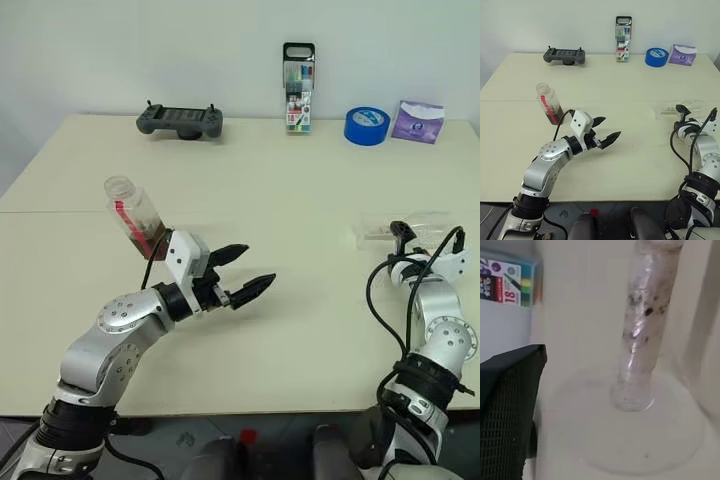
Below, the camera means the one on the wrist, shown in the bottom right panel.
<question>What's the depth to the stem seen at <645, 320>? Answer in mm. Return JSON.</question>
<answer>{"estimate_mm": 133}</answer>
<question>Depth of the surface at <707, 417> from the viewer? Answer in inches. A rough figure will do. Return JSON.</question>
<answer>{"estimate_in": 6}</answer>
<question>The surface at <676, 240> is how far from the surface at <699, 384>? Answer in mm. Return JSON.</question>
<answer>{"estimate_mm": 74}</answer>
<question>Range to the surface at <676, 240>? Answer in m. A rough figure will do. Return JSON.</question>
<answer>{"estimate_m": 0.11}</answer>
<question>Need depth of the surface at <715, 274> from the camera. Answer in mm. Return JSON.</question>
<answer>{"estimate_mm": 144}</answer>
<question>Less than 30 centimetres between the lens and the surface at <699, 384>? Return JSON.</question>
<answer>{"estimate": true}</answer>
